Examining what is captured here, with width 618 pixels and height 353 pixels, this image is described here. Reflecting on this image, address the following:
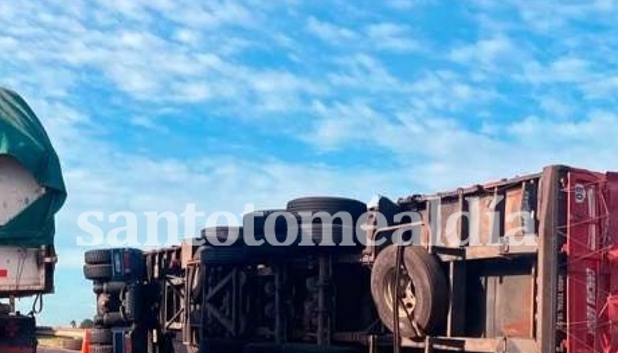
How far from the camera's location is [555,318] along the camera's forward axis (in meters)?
9.51

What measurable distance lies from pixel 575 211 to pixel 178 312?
13769mm

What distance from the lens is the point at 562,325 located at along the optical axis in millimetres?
9520

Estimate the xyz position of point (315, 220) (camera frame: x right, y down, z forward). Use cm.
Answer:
(9, 64, 1337)

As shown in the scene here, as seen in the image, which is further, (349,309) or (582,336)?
(349,309)

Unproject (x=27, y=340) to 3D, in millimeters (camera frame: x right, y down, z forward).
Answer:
(-3352, 1952, 10896)

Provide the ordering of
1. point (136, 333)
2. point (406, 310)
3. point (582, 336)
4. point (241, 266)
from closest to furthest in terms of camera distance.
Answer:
point (582, 336) < point (406, 310) < point (241, 266) < point (136, 333)

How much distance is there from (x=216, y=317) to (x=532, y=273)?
8737 mm

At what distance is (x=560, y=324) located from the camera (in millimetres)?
9529

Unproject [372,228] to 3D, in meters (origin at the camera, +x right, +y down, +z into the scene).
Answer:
(0.88, 0.72, 12.67)

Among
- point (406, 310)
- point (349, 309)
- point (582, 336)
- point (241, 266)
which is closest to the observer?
point (582, 336)

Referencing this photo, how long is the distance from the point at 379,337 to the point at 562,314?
10.2 feet

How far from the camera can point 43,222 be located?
1079 centimetres

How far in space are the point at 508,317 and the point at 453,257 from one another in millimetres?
1066

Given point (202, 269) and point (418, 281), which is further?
point (202, 269)

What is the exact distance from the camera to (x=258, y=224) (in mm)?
14572

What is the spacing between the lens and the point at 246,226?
14859 mm

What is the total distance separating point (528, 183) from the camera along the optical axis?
1016 cm

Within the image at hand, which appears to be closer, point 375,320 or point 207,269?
point 375,320

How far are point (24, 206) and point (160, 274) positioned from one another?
12.5m

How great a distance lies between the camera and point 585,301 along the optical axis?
9.56m

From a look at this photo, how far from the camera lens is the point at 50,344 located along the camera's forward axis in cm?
3614

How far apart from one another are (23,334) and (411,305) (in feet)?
15.4
